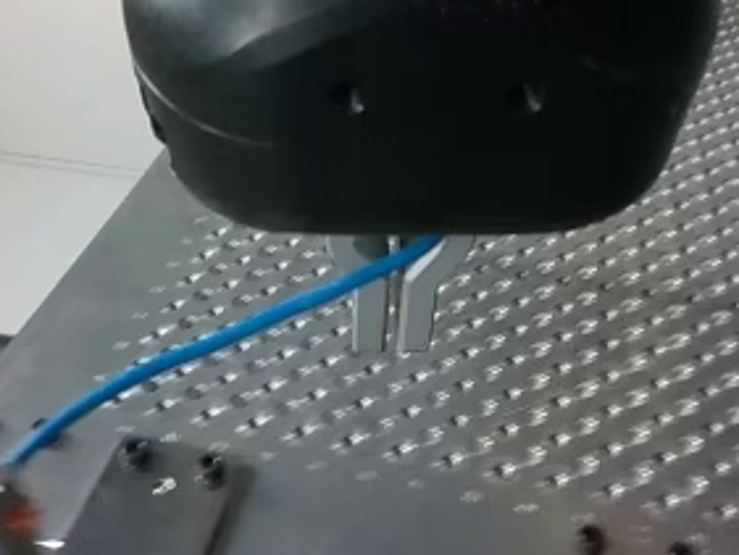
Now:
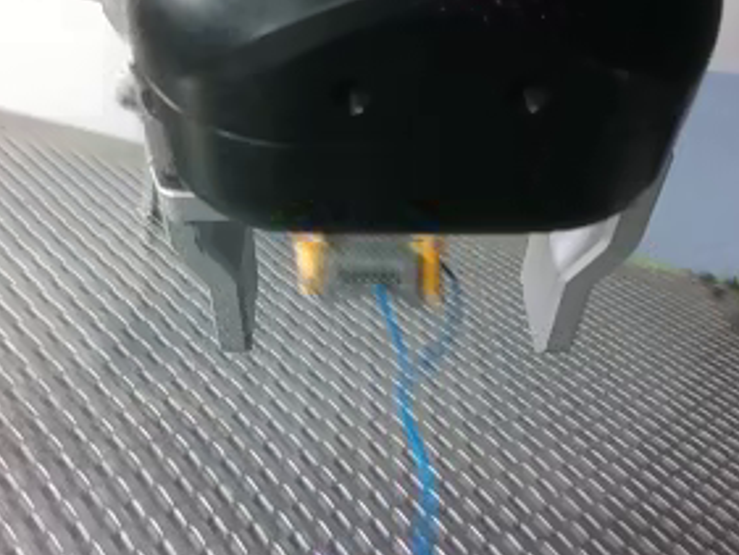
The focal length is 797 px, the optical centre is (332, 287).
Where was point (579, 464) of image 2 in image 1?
out of view
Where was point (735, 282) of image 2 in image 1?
out of view
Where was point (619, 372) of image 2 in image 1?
out of view
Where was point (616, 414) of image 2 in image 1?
out of view
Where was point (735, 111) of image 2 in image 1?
out of view
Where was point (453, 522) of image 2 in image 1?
out of view
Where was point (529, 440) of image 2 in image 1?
out of view
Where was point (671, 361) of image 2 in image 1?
out of view
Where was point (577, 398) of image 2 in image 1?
out of view
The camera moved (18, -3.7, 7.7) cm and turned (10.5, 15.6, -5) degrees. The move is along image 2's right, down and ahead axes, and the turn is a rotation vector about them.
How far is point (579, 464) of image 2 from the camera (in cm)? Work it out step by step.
Match in image 1: out of view, so can't triangulate
Estimated depth ≈ 48.9 cm
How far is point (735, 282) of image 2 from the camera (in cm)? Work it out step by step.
Match in image 1: out of view, so can't triangulate
Estimated depth ≈ 80.9 cm
